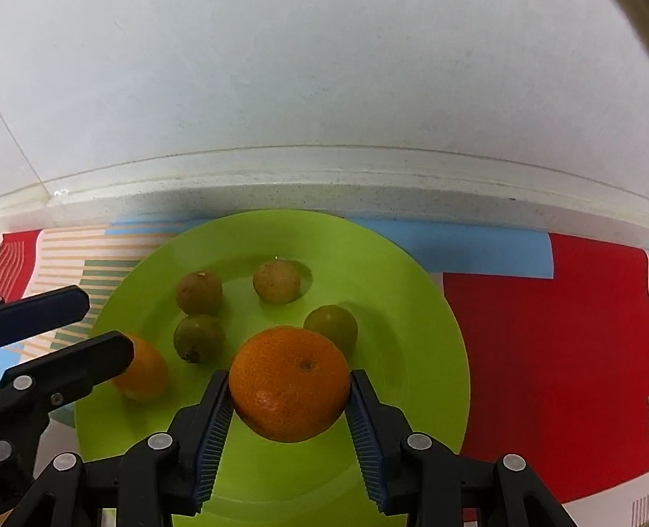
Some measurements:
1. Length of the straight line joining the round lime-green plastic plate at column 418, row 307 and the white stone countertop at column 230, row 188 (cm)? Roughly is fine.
14 cm
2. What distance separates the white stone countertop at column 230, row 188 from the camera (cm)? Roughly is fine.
21 cm
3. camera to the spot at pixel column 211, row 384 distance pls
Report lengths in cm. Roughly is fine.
10 cm
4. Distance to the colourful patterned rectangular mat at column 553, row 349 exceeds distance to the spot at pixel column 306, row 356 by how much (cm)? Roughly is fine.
6 cm
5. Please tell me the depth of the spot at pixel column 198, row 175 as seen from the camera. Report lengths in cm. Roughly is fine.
21 cm
